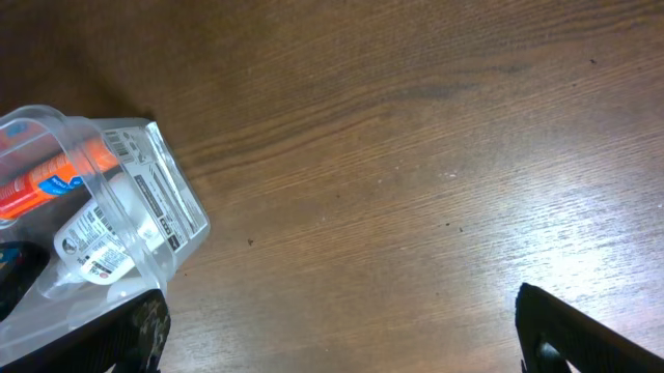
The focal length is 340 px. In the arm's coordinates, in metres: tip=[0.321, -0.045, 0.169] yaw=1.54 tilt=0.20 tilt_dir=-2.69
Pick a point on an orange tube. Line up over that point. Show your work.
Orange tube: pixel (52, 179)
Spot straight below the gripper: (351, 173)
Error right in the image ≈ -0.232 m
Error up in the image ≈ -0.003 m
Image right, in the arm's axes = (cos(yaw), sin(yaw)) = (cos(1.54), sin(1.54)) = (0.031, 1.000)
Image up, in the arm's axes = (-sin(yaw), cos(yaw)) = (-1.000, 0.031)
Move = error right · image right + error up · image up = -0.232 · (0.031, 1.000) + (-0.003) · (-1.000, 0.031) = (-0.004, -0.232) m
New position = tip + move = (0.321, -0.045) + (-0.004, -0.232) = (0.317, -0.277) m
Length of the move = √((-0.004)² + (-0.232)²) = 0.232 m
Lined up to begin with (within 0.02 m)? 0.232 ≥ 0.02, so no
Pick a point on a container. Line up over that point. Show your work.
Container: pixel (162, 205)
Spot straight below the gripper: (351, 173)
Error right in the image ≈ -0.129 m
Error up in the image ≈ -0.014 m
Image right, in the arm's axes = (cos(yaw), sin(yaw)) = (cos(1.54), sin(1.54)) = (0.031, 1.000)
Image up, in the arm's axes = (-sin(yaw), cos(yaw)) = (-1.000, 0.031)
Move = error right · image right + error up · image up = -0.129 · (0.031, 1.000) + (-0.014) · (-1.000, 0.031) = (0.010, -0.129) m
New position = tip + move = (0.321, -0.045) + (0.010, -0.129) = (0.331, -0.174) m
Length of the move = √(0.010² + (-0.129)²) = 0.129 m
Lined up to begin with (within 0.02 m)? 0.129 ≥ 0.02, so no
